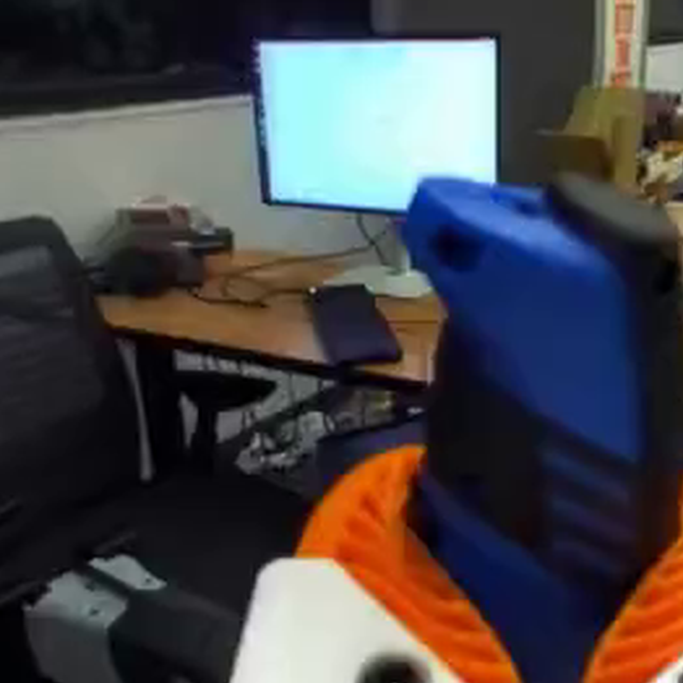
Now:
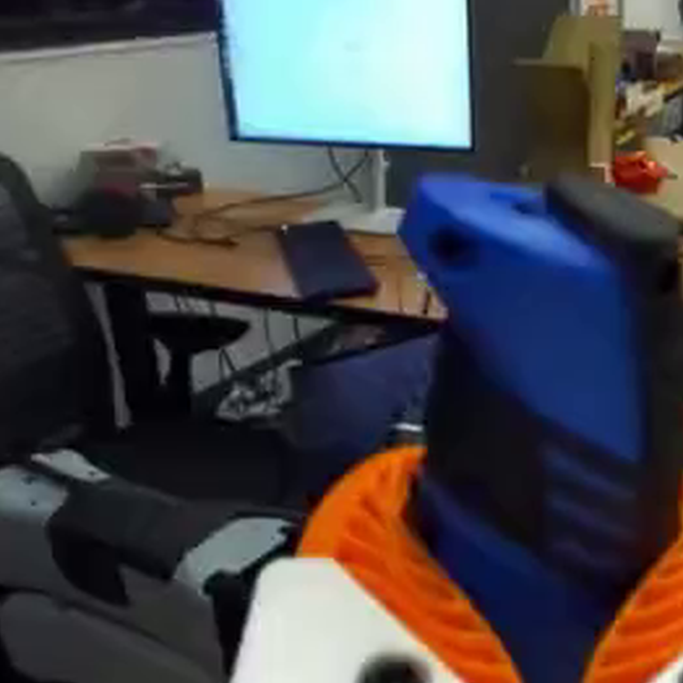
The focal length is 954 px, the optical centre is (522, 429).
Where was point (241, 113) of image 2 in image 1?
[274, 177]
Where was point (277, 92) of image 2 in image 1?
[311, 157]
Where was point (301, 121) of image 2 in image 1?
[332, 185]
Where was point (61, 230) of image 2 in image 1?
[97, 290]
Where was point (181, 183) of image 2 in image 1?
[213, 242]
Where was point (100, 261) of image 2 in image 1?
[134, 322]
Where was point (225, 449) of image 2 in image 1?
[247, 509]
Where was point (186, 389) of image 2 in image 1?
[211, 447]
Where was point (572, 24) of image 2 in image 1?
[594, 96]
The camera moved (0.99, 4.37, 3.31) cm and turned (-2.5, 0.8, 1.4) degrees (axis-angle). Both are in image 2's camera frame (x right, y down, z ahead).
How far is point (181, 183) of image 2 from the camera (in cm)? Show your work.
Same point in image 1: (213, 242)
Lens distortion: small
With the camera's turn undone = (213, 242) rotated by (2.5, -0.8, -1.4) degrees = (190, 205)
Parallax in y = 205 - 183 = 22 px
Pixels from centre = 205 - 429 = -224 px
Depth = (focal length * move down - pixels from centre * move ahead) / parallax = (954 * 4.37 - (-224) * 3.31) / 22 = (4168.98 - (-741.44)) / 22 = 4910.42 / 22 = 223.2 cm
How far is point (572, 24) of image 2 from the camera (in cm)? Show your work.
Same point in image 1: (594, 96)
Lens distortion: small
With the camera's turn undone = (594, 96) rotated by (2.5, -0.8, -1.4) degrees = (573, 47)
Parallax in y = 47 - 24 = 23 px
Pixels from centre = 47 - 429 = -382 px
Depth = (focal length * move down - pixels from centre * move ahead) / parallax = (954 * 4.37 - (-382) * 3.31) / 23 = (4168.98 - (-1264.42)) / 23 = 5433.4 / 23 = 236.2 cm
